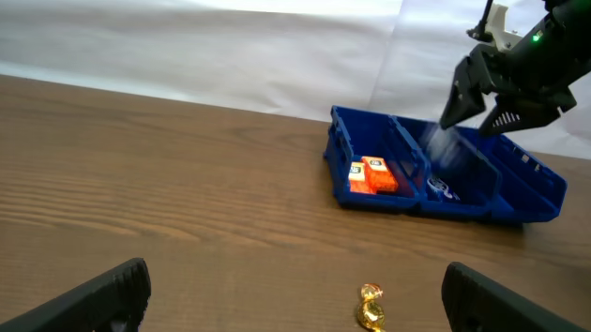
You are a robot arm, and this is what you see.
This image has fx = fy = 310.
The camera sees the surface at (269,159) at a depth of 46 centimeters.
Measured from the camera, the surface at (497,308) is 7 centimeters away.
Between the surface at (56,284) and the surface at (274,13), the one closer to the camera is the surface at (56,284).
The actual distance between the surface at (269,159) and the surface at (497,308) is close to 41 centimeters.
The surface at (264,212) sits 36 centimeters from the camera.
